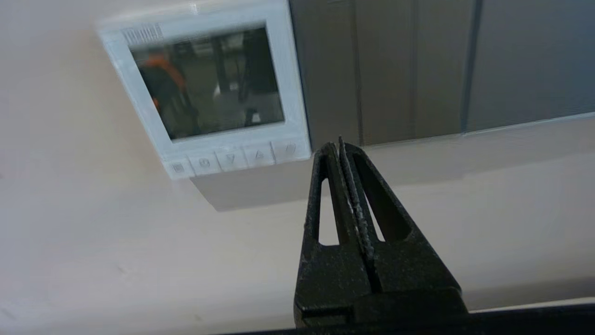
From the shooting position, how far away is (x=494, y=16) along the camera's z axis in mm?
134

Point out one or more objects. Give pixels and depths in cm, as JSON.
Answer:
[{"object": "buttons", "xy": [232, 159], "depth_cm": 16.9}, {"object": "panel", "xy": [290, 70], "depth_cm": 14.3}]

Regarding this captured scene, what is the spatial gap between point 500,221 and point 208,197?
0.217 metres

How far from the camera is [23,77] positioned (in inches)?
6.25

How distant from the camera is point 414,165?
0.645 ft

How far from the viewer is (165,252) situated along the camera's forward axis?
0.759 feet

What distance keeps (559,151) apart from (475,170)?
0.054 meters

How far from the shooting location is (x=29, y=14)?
144 millimetres

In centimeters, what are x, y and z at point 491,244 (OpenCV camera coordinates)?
(15.4, 6.0, 23.9)

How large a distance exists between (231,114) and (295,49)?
1.80 inches

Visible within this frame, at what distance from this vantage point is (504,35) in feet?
0.454

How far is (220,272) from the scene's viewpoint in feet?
0.804

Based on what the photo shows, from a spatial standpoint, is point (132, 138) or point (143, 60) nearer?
point (143, 60)

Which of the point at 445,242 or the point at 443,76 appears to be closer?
the point at 443,76

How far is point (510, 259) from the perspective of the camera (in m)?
0.248

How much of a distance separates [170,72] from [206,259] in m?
0.151

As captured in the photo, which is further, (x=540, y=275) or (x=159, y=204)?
(x=540, y=275)

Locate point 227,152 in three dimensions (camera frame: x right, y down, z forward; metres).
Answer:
(-0.040, -0.009, 0.166)
